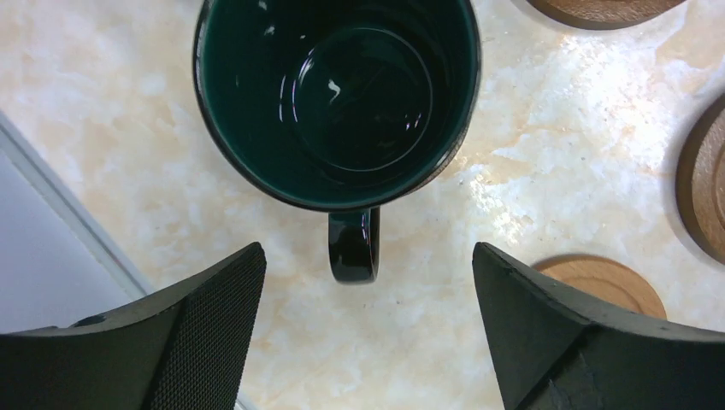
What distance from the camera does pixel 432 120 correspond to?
18.3cm

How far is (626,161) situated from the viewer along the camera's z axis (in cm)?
19.2

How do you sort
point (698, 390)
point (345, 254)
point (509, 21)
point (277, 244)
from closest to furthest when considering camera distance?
point (698, 390), point (345, 254), point (509, 21), point (277, 244)

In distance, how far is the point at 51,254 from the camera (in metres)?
0.261

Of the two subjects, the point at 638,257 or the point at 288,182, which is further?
the point at 638,257

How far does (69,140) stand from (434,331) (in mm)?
251

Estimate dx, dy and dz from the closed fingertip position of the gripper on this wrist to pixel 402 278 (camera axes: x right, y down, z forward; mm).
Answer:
(19, 23, 66)

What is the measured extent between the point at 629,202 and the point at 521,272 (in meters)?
0.129

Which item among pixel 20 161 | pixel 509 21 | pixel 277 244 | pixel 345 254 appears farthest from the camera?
pixel 20 161

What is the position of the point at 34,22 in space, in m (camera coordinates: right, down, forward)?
(-0.197, -0.107, 0.216)

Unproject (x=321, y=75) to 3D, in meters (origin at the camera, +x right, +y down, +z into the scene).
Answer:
(-0.024, -0.067, 0.191)

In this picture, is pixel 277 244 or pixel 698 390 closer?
pixel 698 390

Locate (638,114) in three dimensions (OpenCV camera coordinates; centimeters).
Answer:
(13.9, -4.7, 18.8)

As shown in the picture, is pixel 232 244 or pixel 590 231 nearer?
pixel 590 231

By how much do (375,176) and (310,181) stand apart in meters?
0.046

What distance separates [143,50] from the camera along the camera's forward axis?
0.693ft

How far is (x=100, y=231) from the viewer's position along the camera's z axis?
0.240 meters

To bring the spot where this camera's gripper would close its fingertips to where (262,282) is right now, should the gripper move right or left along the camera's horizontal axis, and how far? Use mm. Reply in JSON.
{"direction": "left", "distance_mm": 42}

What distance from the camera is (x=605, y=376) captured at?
67 millimetres

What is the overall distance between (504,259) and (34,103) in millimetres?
281

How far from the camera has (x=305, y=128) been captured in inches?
7.67

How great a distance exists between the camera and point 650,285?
198 millimetres

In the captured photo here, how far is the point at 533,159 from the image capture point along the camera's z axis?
7.76 inches

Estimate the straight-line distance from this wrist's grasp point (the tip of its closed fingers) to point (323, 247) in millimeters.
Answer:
73

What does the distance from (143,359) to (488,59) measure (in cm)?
19.3

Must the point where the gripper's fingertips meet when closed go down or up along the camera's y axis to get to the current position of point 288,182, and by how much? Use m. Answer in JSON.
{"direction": "up", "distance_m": 0.027}
